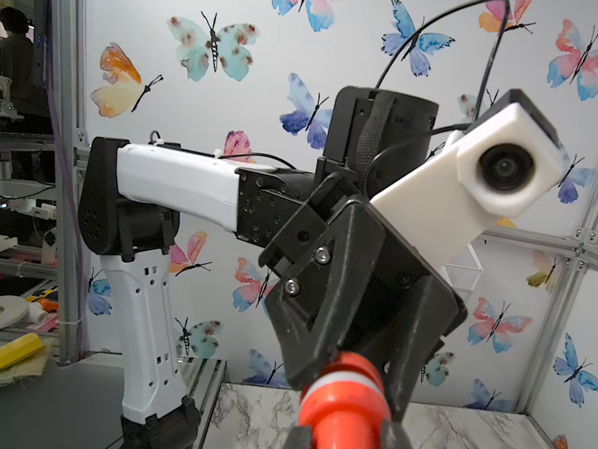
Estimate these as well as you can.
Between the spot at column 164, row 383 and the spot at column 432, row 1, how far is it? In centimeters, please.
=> The distance separating the spot at column 432, row 1 and the spot at column 164, row 383 is roughly 73.5 centimeters.
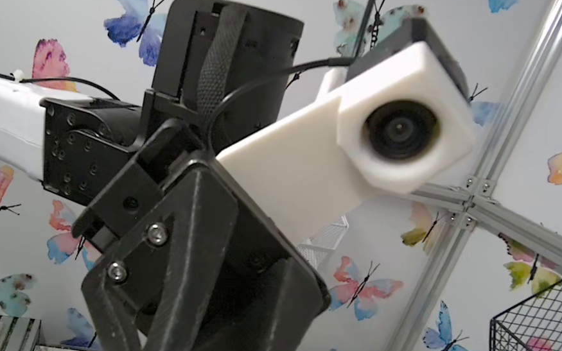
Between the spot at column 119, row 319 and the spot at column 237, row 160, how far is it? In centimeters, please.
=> The distance separating the spot at column 237, row 160 and the spot at column 119, row 319 is roughly 6.9 centimeters.
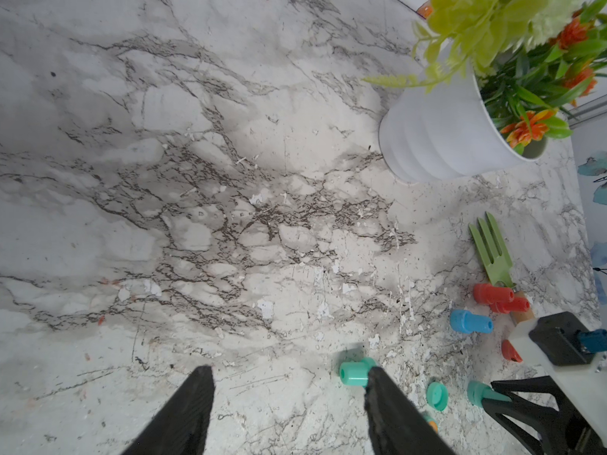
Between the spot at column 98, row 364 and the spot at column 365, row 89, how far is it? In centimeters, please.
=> The distance separating the spot at column 365, row 89 and the spot at column 98, row 364 is roughly 35.7 centimeters.
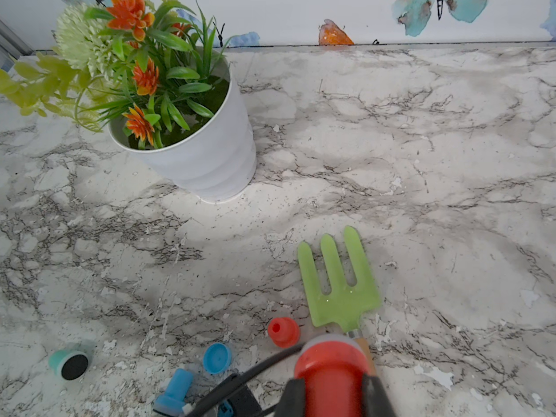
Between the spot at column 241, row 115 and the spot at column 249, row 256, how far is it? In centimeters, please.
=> The distance separating the spot at column 249, row 256 and the spot at column 241, row 115 is roughly 14.0 centimeters.
